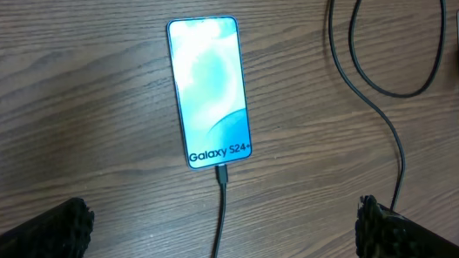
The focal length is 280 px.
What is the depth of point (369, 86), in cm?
38.4
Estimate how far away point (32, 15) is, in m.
0.253
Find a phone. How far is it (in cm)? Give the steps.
Location: (204, 41)
Edges: (201, 18), (220, 163)
Size in pixels = √((220 − 201)² + (163 − 18)²) = 146 px
Actual size ≈ 15.7 cm
Distance from the camera = focal length × actual size ÷ size in pixels = 280 × 15.7 ÷ 146 = 30.1 cm
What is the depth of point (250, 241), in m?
0.346
